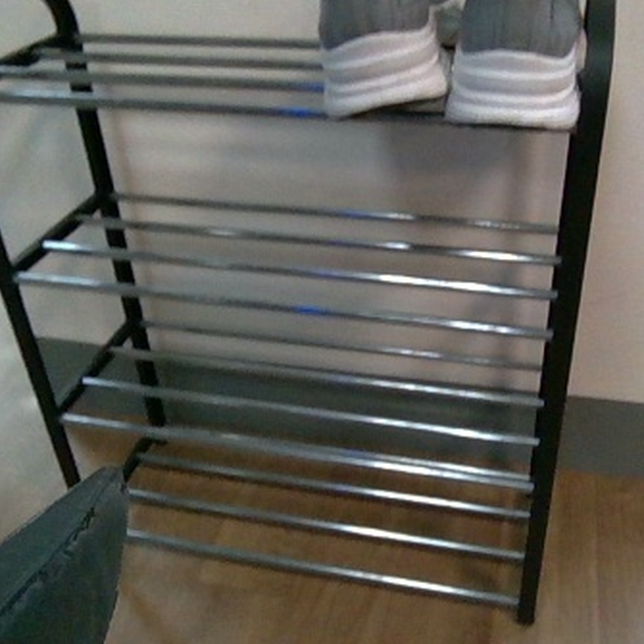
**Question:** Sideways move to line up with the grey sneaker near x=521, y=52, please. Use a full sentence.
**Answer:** Centering the tool tip on the grey sneaker near x=521, y=52 calls for a sideways translation of 2.8 inches to the right.

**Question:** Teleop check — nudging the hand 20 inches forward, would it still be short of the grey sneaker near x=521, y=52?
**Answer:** No

